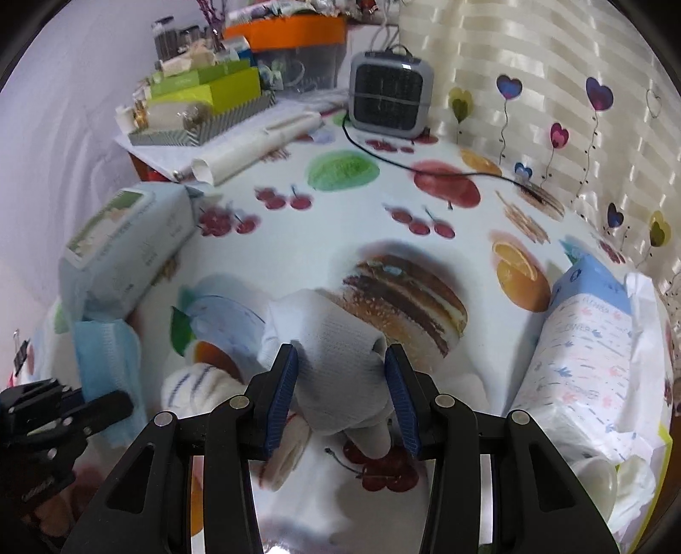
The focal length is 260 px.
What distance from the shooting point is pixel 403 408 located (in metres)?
0.08

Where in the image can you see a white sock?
(336, 362)

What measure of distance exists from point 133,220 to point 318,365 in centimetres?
18.2

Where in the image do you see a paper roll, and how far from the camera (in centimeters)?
(251, 149), 27.9 centimeters

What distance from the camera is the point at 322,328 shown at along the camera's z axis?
120 mm

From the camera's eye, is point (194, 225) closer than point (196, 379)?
No

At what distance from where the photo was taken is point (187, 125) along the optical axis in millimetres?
328

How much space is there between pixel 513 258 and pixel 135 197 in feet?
1.15

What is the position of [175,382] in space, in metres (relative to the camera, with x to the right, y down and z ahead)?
(-0.084, 0.049, 0.108)

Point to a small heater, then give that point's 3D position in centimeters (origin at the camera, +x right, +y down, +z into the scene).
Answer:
(390, 94), at (7.1, -26.7, 28.9)

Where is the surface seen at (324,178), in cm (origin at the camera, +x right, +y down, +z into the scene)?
(-1.5, -11.9, 27.3)

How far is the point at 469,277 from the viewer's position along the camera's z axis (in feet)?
0.64

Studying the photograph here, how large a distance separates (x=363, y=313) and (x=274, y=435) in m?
0.12

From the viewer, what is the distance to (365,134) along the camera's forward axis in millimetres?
348

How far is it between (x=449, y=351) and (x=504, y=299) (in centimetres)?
7.3

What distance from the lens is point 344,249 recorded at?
0.692 ft

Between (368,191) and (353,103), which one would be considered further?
(353,103)

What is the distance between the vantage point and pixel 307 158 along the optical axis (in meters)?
0.30

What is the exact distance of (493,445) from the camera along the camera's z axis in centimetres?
6.0

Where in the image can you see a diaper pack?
(588, 341)

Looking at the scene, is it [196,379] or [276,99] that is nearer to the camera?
[196,379]
